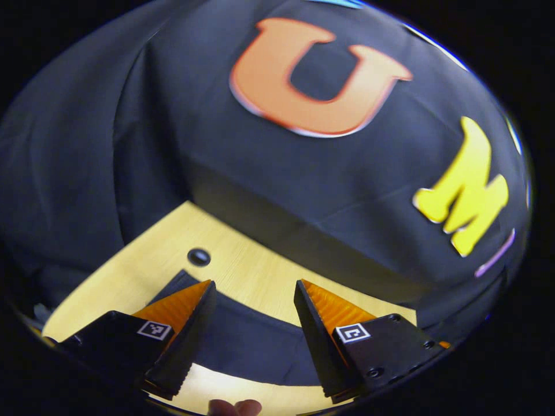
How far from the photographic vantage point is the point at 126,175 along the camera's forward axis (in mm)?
415

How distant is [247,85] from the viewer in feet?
0.901

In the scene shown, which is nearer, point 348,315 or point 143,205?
point 348,315

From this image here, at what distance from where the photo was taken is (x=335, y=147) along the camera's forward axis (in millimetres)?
306

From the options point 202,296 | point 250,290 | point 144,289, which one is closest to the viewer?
point 202,296

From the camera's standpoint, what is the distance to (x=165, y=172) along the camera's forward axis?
1.452ft

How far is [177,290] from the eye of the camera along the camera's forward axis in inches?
10.97

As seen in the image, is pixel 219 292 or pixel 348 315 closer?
pixel 348 315

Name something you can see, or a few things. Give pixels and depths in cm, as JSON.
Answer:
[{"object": "dark round grommet", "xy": [199, 257], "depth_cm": 37.9}, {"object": "jeans", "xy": [252, 341], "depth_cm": 26.3}]

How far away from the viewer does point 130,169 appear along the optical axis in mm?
411

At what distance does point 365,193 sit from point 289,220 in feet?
0.563

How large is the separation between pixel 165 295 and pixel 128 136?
0.465m

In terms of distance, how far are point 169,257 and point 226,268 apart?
13.5cm

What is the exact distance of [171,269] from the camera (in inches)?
12.49

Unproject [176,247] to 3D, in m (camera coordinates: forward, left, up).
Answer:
(0.370, 0.232, -0.103)

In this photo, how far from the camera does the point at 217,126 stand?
12.74 inches

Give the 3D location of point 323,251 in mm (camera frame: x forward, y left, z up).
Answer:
(437, -115, -120)

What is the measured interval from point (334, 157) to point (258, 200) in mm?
184
